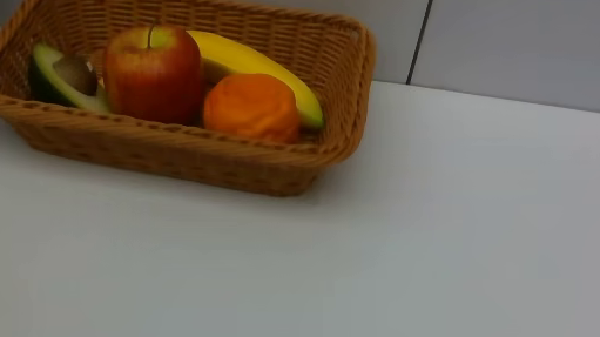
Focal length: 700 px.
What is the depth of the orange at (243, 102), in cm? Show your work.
True size ≈ 7.0 cm
Edges: (207, 96), (298, 113)
Apparent size = √((298 - 207)² + (113 - 96)²) = 93 px
Depth = focal length × true size / apparent size = 700 × 7.0 / 93 = 52.7 cm
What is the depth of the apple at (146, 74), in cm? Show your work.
True size ≈ 7.5 cm
Edges: (105, 74), (202, 74)
Apparent size = 202 - 105 = 97 px
Depth = focal length × true size / apparent size = 700 × 7.5 / 97 = 54.1 cm
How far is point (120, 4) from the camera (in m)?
0.626
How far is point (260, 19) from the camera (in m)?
0.615
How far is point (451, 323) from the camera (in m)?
0.483
